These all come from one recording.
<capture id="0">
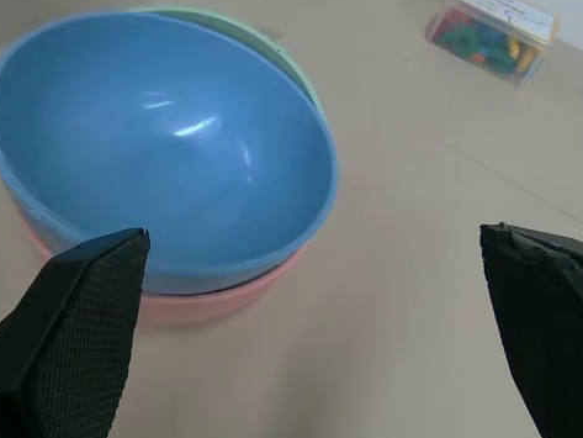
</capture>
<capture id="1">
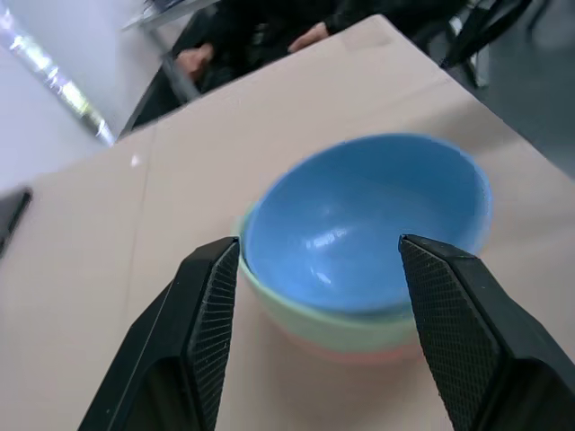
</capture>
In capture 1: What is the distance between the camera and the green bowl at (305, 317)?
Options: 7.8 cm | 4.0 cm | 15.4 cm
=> 15.4 cm
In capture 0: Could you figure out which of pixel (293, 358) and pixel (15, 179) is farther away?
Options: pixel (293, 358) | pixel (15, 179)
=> pixel (293, 358)
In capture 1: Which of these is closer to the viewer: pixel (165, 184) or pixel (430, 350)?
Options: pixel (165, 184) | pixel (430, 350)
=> pixel (430, 350)
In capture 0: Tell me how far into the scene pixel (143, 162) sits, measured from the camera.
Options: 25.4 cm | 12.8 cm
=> 25.4 cm
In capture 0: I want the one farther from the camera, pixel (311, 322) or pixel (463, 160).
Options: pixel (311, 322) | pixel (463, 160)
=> pixel (463, 160)
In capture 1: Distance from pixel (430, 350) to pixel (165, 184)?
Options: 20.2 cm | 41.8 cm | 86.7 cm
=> 41.8 cm
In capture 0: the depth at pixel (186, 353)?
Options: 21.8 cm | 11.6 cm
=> 21.8 cm
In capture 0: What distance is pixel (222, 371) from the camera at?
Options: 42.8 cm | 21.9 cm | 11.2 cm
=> 21.9 cm
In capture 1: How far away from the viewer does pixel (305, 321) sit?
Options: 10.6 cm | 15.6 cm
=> 15.6 cm
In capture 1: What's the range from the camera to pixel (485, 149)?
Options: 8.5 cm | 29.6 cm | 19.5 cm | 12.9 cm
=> 29.6 cm
